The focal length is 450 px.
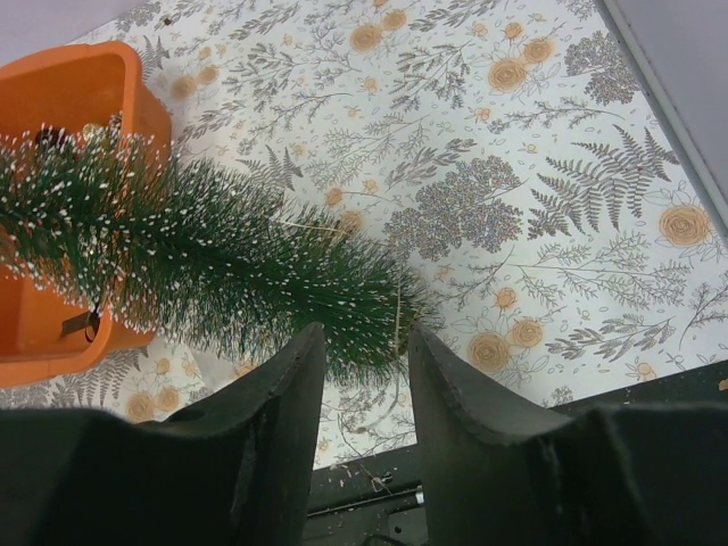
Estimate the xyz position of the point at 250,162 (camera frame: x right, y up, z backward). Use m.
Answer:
(-0.147, 0.145, -0.555)

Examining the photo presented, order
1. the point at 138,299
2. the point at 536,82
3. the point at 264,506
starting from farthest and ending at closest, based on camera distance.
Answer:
the point at 536,82
the point at 138,299
the point at 264,506

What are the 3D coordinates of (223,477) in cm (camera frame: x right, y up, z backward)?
(-1.7, -2.4, -5.2)

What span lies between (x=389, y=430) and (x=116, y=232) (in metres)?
0.336

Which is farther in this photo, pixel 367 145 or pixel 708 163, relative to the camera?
pixel 367 145

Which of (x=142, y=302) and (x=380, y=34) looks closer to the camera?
(x=142, y=302)

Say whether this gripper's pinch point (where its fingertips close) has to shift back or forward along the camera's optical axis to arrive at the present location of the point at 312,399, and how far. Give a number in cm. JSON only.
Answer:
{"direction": "back", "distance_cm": 3.1}

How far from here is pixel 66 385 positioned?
560 mm

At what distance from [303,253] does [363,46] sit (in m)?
0.407

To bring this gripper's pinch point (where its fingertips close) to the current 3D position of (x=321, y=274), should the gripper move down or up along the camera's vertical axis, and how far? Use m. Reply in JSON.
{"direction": "up", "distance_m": 0.021}

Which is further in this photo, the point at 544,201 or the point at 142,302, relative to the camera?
the point at 544,201

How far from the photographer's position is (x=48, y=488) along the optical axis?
31 mm

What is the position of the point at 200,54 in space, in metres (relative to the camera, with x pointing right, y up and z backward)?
(-0.234, 0.312, -0.616)

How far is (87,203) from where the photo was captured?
178 mm

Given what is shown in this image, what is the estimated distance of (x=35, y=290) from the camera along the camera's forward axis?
595 mm

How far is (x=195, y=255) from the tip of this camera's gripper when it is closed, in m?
0.097

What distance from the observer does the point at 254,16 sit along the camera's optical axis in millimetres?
604

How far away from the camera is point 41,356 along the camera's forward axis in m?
0.493

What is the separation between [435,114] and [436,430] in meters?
0.469

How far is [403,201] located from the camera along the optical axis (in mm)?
490

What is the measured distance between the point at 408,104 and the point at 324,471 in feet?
1.358

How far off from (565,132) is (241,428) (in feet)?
1.584

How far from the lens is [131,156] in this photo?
0.193 metres

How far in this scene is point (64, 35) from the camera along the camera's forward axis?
683 millimetres

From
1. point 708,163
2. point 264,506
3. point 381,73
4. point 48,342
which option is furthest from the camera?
point 48,342

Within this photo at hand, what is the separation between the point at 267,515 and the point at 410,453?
39.9 cm

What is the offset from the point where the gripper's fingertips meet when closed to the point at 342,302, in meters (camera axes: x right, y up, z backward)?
(-0.014, 0.005, -0.120)
